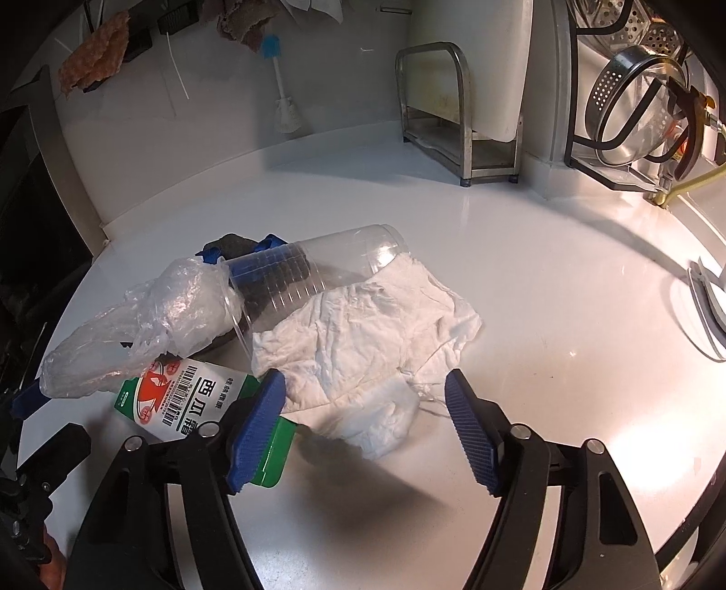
1. Can you tell me whether pixel (x=305, y=246) or the crumpled white paper towel at (x=363, y=336) is closer to the camera?
the crumpled white paper towel at (x=363, y=336)
2. Farther one, pixel (x=429, y=188) or pixel (x=301, y=430)?
pixel (x=429, y=188)
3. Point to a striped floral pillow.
not in this picture
